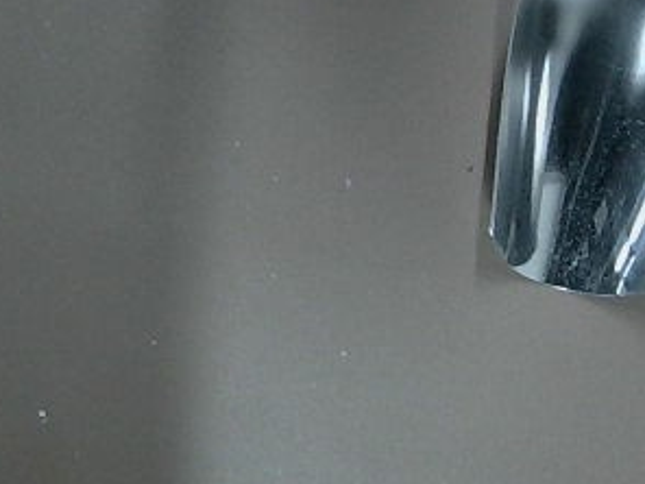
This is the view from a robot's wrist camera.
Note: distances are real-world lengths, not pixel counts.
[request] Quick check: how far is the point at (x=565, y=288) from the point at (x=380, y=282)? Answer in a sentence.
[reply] The direct distance between the point at (x=565, y=288) and the point at (x=380, y=282) works out to 0.07 m.
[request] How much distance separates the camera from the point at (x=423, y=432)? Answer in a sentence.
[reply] In this image, the depth of the point at (x=423, y=432) is roughly 0.38 m.
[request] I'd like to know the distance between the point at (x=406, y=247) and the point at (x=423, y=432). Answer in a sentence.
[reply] The straight-line distance between the point at (x=406, y=247) and the point at (x=423, y=432) is 0.07 m.
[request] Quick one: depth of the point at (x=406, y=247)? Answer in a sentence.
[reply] The estimated depth of the point at (x=406, y=247) from the camera is 0.37 m.
